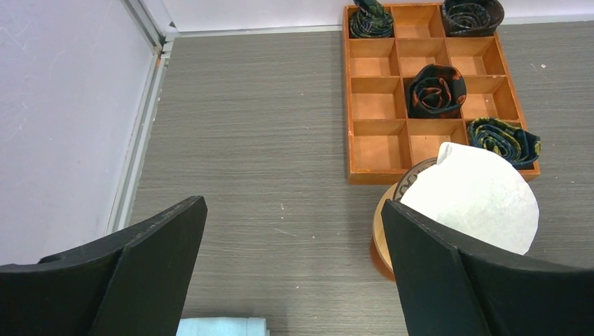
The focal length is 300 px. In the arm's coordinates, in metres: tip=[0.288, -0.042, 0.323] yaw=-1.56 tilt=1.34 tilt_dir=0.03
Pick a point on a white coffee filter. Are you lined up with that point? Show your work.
White coffee filter: at (476, 199)
Where the gripper would land if lowered vertically: (307, 281)
Error right in the picture ~ 0.139 m
Error up in the picture ~ 0.035 m
Picture right, in the arm's axes = (cos(yaw), sin(yaw)) = (cos(-1.56), sin(-1.56)) = (0.011, -1.000)
Picture up, in the arm's axes = (-sin(yaw), cos(yaw)) = (1.000, 0.011)
Move = error right * picture right + error up * picture up = 0.139 * (0.011, -1.000) + 0.035 * (1.000, 0.011) = (0.037, -0.139) m
Target = tip + move = (0.288, -0.042) + (0.037, -0.139) = (0.325, -0.181) m
Length of the move = sqrt(0.037**2 + (-0.139)**2) = 0.144 m
Lined up (within 0.02 m)? 0.144 >= 0.02, so no
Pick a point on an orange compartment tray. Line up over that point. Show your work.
Orange compartment tray: at (371, 105)
Where the gripper would land if lowered vertically: (307, 281)
Error right in the picture ~ 0.116 m
Error up in the picture ~ 0.288 m
Picture right, in the arm's axes = (cos(yaw), sin(yaw)) = (cos(-1.56), sin(-1.56)) = (0.011, -1.000)
Picture up, in the arm's axes = (-sin(yaw), cos(yaw)) = (1.000, 0.011)
Move = error right * picture right + error up * picture up = 0.116 * (0.011, -1.000) + 0.288 * (1.000, 0.011) = (0.289, -0.113) m
Target = tip + move = (0.288, -0.042) + (0.289, -0.113) = (0.577, -0.155) m
Length of the move = sqrt(0.289**2 + (-0.113)**2) = 0.310 m
Lined up already (within 0.02 m)? 0.310 >= 0.02, so no
